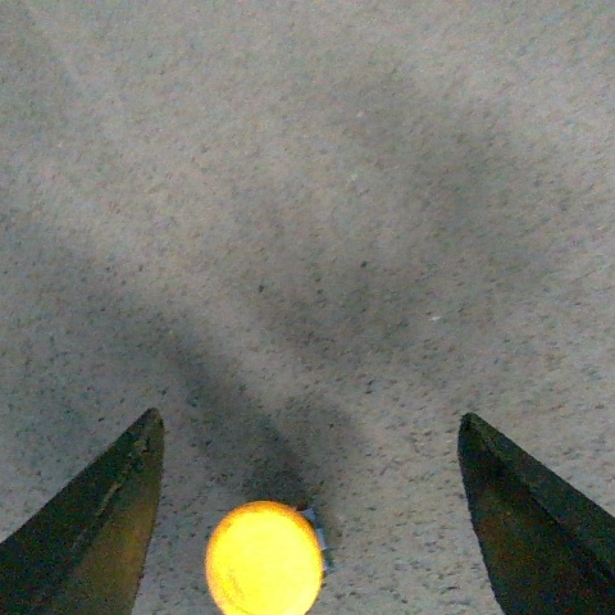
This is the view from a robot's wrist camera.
Shift the hand to face the yellow button: how much over and up or down in centimetres? Format: JSON Count left and up as positive. Answer: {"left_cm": 1.0, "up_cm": -8.6}
fingertips to the yellow button, forward component along the gripper's axis only in centimetres? Format: JSON Answer: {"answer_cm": 2.9}
